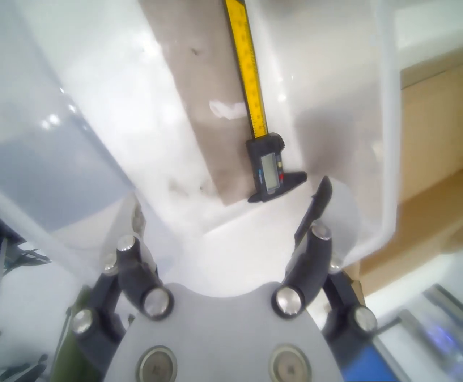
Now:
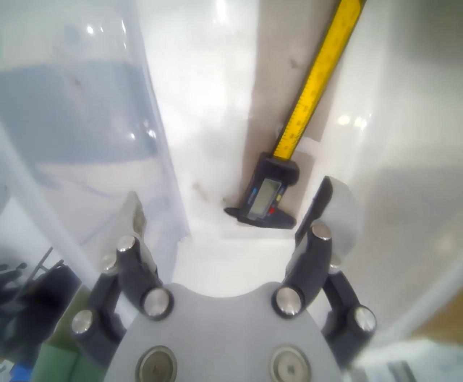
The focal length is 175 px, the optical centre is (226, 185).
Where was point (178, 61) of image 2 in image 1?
[97, 89]
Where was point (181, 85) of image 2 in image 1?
[107, 107]
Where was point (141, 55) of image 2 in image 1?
[66, 96]
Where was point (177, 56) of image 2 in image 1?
[95, 86]
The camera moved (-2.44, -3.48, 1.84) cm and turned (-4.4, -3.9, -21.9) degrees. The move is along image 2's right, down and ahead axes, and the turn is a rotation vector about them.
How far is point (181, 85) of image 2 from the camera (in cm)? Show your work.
Same point in image 1: (107, 107)
Lens distortion: small
Without the rotation = (107, 107) rotated by (4.4, 3.9, 21.9) degrees = (158, 56)
Disparity in y = 56 - 85 = -29 px
Pixels from centre = 56 - 185 = -129 px
Depth = (focal length * move down - pixels from centre * move ahead) / disparity = (175 * (-3.48) - (-129) * 1.84) / (-29) = (-609 - (-237.36)) / (-29) = -371.64 / (-29) = 12.8 cm
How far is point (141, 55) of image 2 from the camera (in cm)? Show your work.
Same point in image 1: (66, 96)
Lens distortion: too large to triangulate
Depth by eye ~ 11.6 cm
